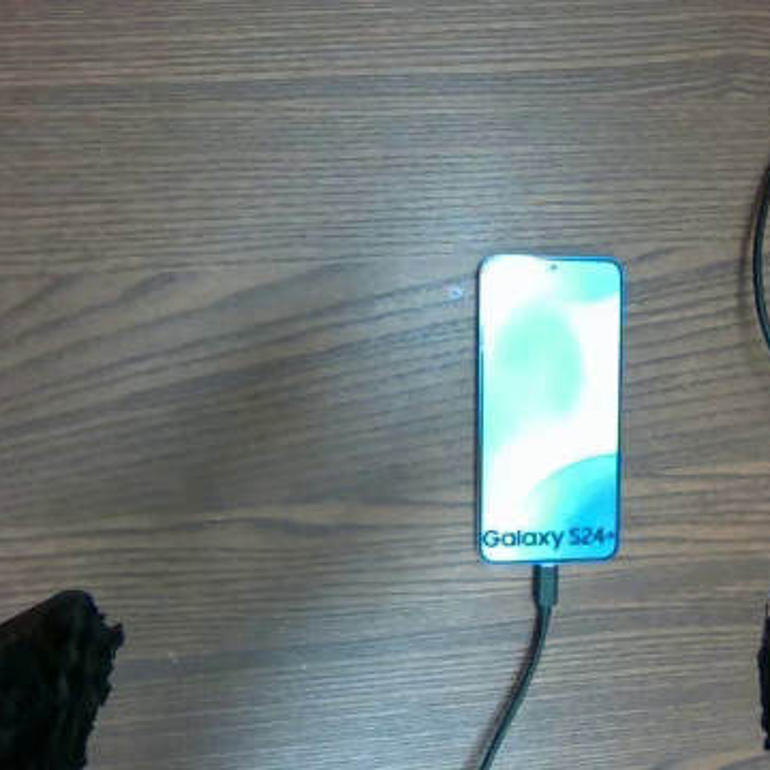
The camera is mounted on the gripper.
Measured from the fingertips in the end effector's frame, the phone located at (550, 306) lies 5.4 centimeters to the right, 4.8 centimeters down and 26.7 centimeters forward.
